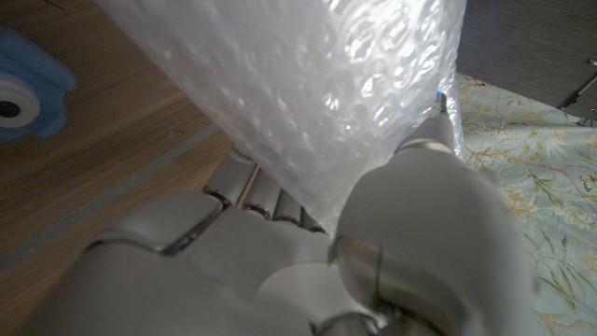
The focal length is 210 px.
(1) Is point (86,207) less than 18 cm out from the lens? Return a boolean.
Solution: False
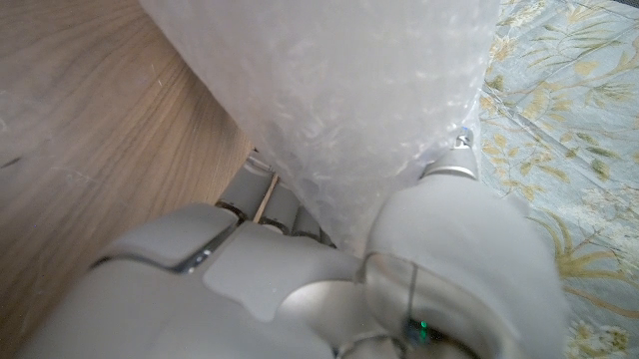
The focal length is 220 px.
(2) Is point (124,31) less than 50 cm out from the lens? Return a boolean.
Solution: True
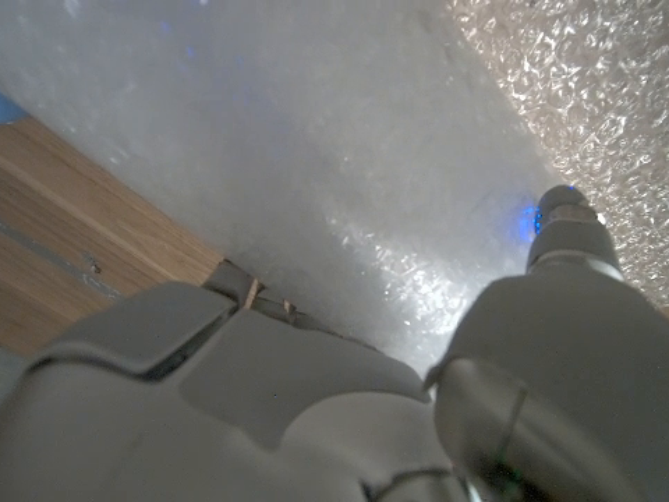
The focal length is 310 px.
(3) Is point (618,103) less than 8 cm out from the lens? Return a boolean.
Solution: False
